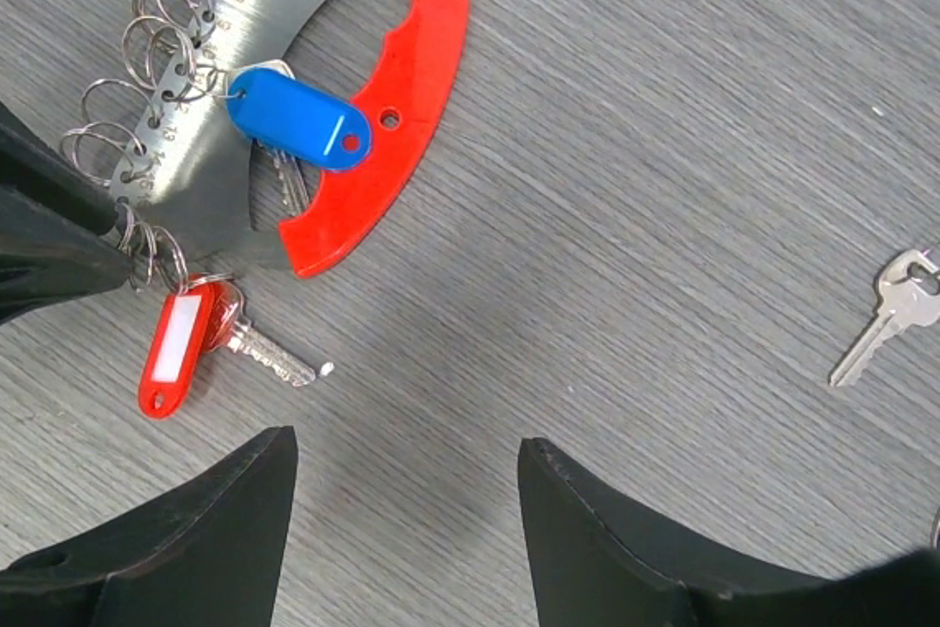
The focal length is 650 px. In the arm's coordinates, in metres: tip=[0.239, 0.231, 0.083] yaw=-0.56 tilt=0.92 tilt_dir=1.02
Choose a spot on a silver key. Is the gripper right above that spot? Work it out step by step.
Silver key: at (891, 307)
Going straight down, the gripper lands at: (410, 436)
Offset right in the image ≈ 0.162 m
Offset up in the image ≈ 0.043 m
Image right, in the arm's axes = (cos(yaw), sin(yaw)) = (cos(-0.56), sin(-0.56)) = (0.847, -0.531)
Image up, in the arm's axes = (-sin(yaw), cos(yaw)) = (0.531, 0.847)
Move = offset right * image right + offset up * image up = 0.162 * (0.847, -0.531) + 0.043 * (0.531, 0.847) = (0.160, -0.050) m
New position = tip + move = (0.239, 0.231) + (0.160, -0.050) = (0.399, 0.181) m
Distance to move = sqrt(0.160^2 + (-0.050)^2) = 0.168 m
Lined up (within 0.02 m)? 0.168 >= 0.02, so no
